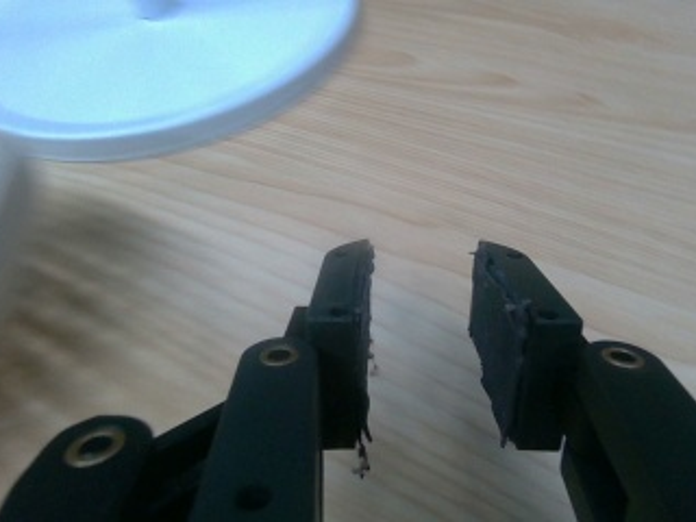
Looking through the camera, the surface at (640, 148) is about 18 cm away.
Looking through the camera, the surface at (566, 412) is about 7 cm away.
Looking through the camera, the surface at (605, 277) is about 15 cm away.
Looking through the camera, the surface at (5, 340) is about 16 cm away.
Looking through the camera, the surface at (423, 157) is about 19 cm away.
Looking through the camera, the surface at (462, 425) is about 13 cm away.
